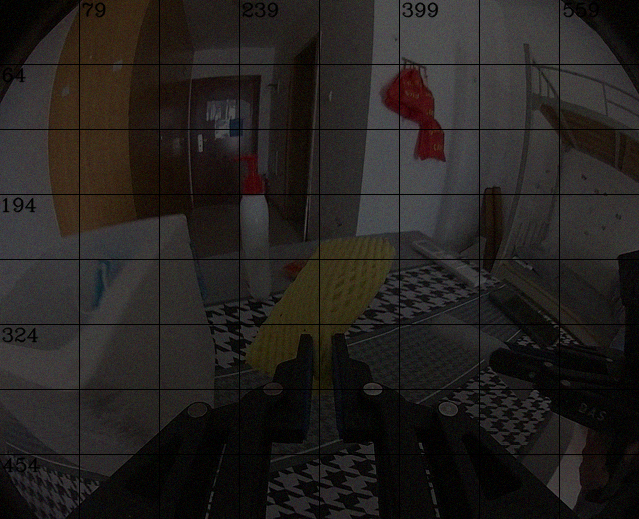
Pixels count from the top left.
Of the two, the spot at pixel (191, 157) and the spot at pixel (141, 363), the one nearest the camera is the spot at pixel (141, 363).
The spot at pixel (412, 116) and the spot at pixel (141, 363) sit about 1.56 m from each other.
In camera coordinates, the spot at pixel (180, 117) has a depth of 2.04 m.
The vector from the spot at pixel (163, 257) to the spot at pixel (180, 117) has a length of 3.07 m.
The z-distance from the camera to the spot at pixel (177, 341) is 0.14 m.
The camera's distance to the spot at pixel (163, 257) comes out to 0.13 m.
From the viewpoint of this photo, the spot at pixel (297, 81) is 1.99 m away.
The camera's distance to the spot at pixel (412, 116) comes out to 1.13 m.
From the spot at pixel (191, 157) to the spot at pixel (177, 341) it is 3.75 m.
